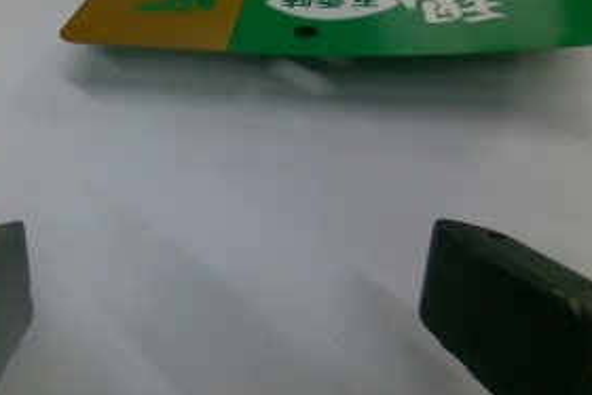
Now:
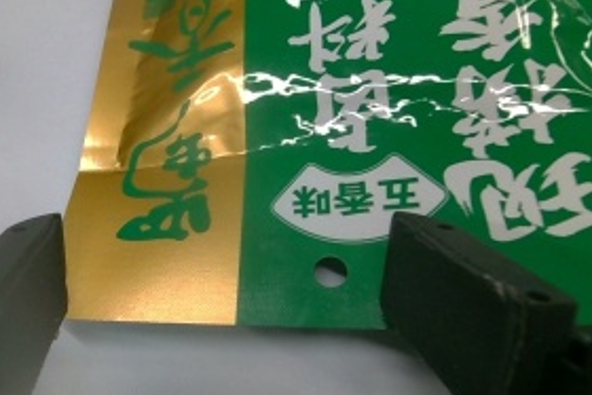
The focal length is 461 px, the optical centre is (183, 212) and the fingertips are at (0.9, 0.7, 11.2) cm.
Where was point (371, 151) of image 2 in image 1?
out of view
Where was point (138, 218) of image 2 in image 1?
[153, 2]
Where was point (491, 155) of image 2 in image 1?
out of view
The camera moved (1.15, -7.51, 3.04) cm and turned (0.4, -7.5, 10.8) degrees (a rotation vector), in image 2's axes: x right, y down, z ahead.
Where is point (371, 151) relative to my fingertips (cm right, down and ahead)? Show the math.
In image 1: out of view, so can't triangulate
Estimated depth ≈ 12.6 cm
Right of the camera = (x − centre x) × depth / focal length = (371 − 183) × 12.6 / 461 = 5.1 cm
Down from the camera = (y − centre y) × depth / focal length = (151 − 212) × 12.6 / 461 = -1.7 cm
From the fingertips = (right, down, depth) − fingertips = (5.1, -1.7, 12.6) − (0.9, 0.7, 11.2) = (4.2, -2.4, 1.4) cm
Would the fingertips close on that exact spot? no
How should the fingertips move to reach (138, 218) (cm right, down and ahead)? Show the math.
In image 1: (153, 2)
Lens distortion: small
With the camera's turn undone = (153, 2) rotated by (-0.4, 7.5, -10.8) degrees = (175, 11)
Shift in y = 11 − 218 = -207 px
Pixels from centre = 11 − 212 = -201 px
Depth = (focal length × move down − pixels from centre × move ahead) / shift = (461 × (-7.51) − (-201) × 3.04) / (-207) = (-3462.11 − (-611.04)) / (-207) = -2851.07 / (-207) = 13.8 cm
Right of the camera = (x − centre x) × depth / focal length = (138 − 183) × 13.8 / 461 = -1.3 cm
Down from the camera = (y − centre y) × depth / focal length = (218 − 212) × 13.8 / 461 = 0.2 cm
From the fingertips = (right, down, depth) − fingertips = (-1.3, 0.2, 13.8) − (0.9, 0.7, 11.2) = (-2.2, -0.5, 2.6) cm
Would the fingertips close on that exact spot? no
